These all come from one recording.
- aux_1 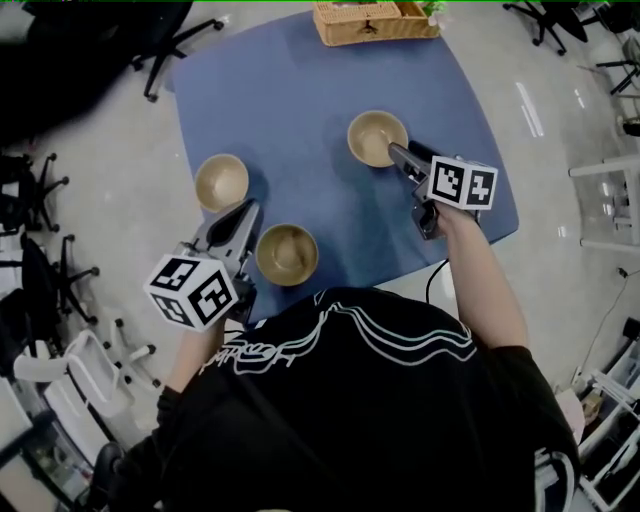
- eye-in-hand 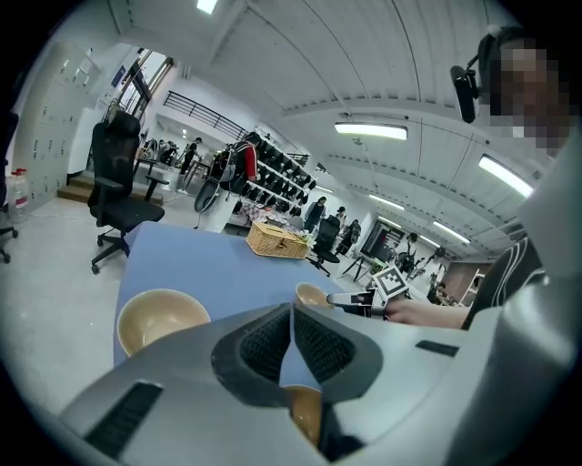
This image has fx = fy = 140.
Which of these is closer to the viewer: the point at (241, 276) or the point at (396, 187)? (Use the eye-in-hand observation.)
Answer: point at (241, 276)
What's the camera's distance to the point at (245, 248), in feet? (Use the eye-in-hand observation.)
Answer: 1.8
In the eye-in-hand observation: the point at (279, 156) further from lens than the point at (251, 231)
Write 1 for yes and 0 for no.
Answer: 1
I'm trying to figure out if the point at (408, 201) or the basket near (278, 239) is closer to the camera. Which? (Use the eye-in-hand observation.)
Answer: basket near (278, 239)
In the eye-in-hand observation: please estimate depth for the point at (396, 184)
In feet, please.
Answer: 10.0
